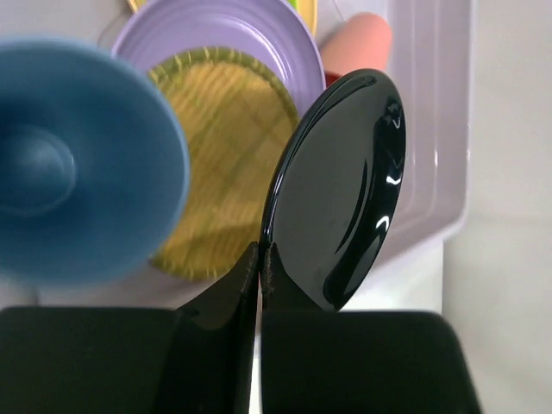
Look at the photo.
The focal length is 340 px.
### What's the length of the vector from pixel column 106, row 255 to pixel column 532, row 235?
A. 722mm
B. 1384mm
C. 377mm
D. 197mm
A.

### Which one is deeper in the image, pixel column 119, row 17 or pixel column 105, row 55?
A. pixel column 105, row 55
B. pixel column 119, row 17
B.

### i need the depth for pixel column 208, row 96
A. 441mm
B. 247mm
B.

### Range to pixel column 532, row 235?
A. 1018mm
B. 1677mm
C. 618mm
C.

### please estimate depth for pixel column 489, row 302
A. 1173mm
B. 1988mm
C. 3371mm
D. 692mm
D.

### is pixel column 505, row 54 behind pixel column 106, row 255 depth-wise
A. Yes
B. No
A.

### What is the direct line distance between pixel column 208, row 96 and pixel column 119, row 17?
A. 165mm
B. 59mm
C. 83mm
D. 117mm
C.

